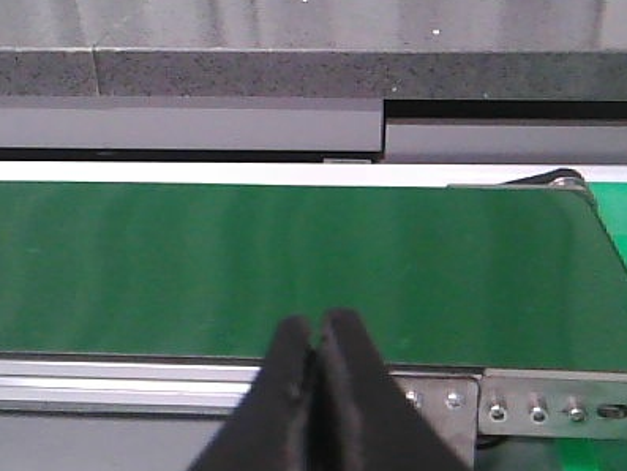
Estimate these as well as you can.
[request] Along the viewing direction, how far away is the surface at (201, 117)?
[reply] 61.3 cm
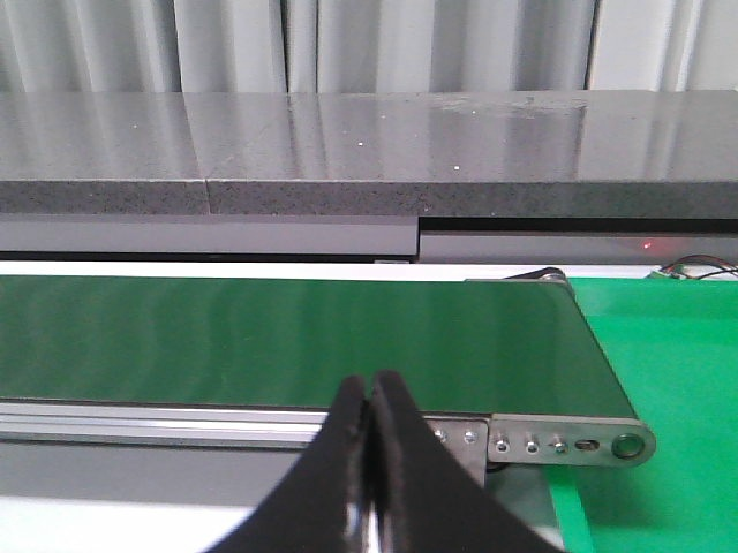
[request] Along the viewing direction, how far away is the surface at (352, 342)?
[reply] 35.5 cm
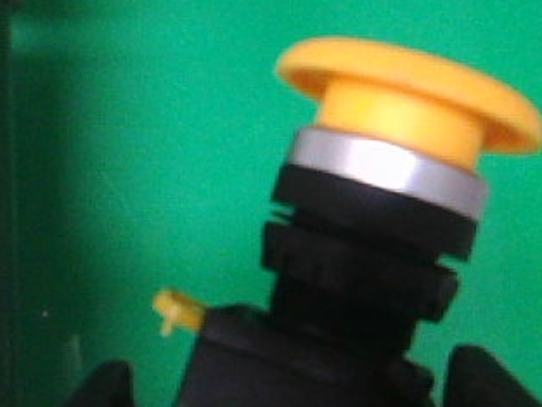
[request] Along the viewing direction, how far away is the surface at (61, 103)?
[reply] 23.2 cm
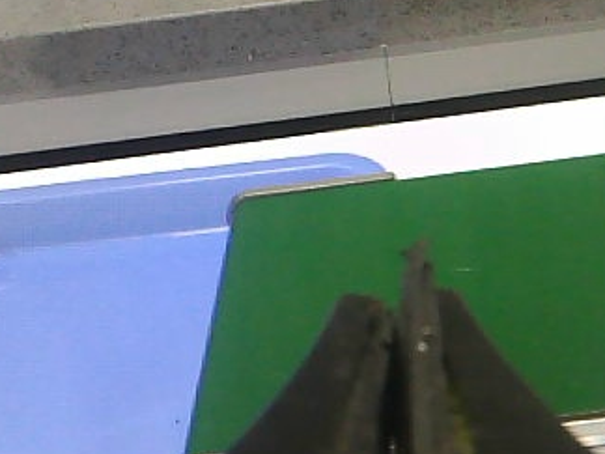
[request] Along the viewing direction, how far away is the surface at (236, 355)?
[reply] 35.5 cm
